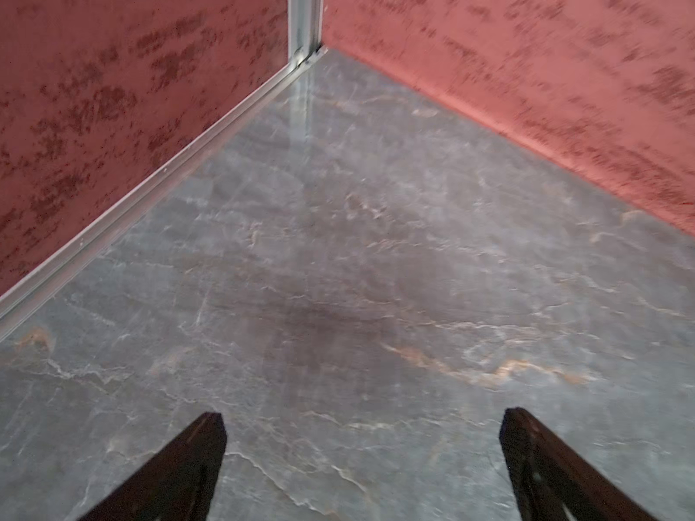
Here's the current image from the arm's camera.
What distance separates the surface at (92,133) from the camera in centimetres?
Roughly 24.0 cm
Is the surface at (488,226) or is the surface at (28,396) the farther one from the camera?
The surface at (488,226)
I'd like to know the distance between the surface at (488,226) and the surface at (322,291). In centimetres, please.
Roughly 18.4 cm
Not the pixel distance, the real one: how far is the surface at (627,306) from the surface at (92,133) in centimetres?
Roughly 49.8 cm
